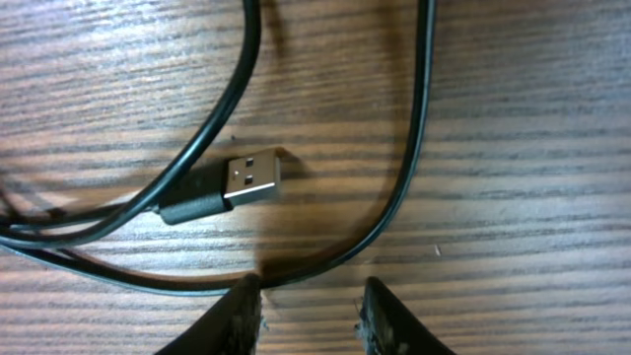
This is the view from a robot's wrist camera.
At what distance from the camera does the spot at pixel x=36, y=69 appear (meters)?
0.074 m
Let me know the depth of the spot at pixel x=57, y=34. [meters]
0.070 m
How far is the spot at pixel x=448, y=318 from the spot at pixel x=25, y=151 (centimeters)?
13.7 cm
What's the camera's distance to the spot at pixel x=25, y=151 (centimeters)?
8.2 cm
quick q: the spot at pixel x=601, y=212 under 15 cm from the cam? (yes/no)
yes
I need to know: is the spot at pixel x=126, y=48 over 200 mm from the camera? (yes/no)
no
